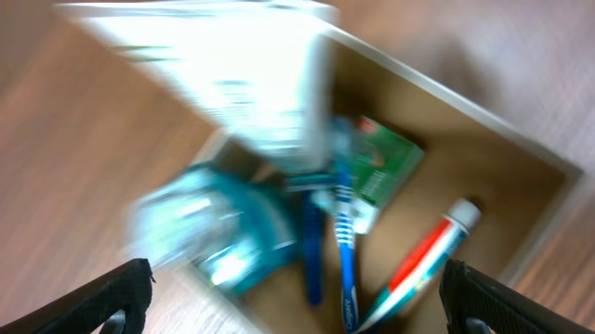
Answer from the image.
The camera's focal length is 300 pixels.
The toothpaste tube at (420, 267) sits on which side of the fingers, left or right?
right
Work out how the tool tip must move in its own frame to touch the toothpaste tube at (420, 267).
right by 3.9 inches, down by 4.1 inches, forward by 4.3 inches
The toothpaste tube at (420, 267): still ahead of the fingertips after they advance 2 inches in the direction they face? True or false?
true
